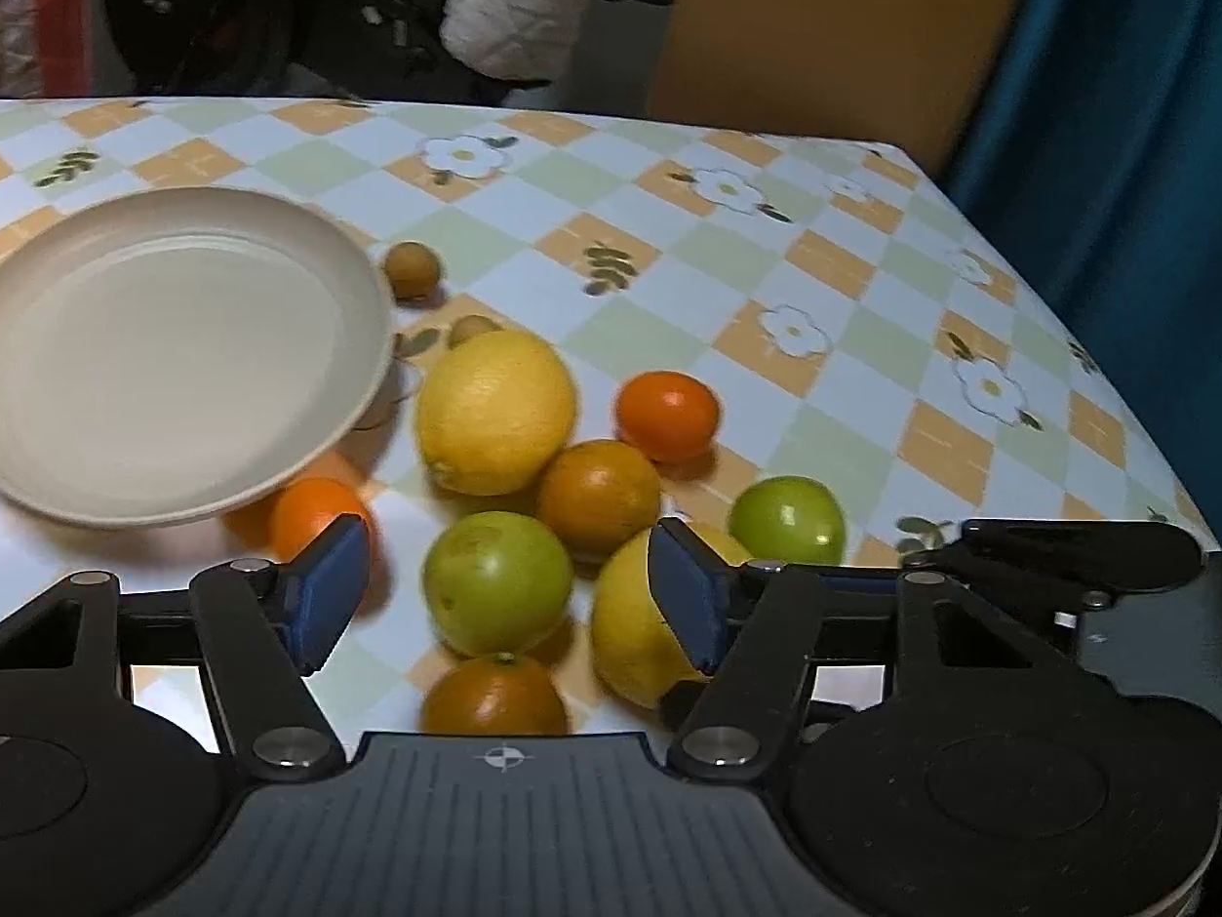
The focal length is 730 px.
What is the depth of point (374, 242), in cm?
37.2
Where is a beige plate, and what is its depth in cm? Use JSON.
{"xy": [173, 348], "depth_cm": 29.2}
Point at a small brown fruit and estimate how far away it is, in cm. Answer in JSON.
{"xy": [412, 265], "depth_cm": 33.1}
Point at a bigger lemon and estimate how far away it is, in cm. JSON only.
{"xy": [498, 401], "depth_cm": 24.7}
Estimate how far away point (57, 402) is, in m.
0.260
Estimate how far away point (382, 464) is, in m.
0.277
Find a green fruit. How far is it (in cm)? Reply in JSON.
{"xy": [498, 574], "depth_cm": 20.7}
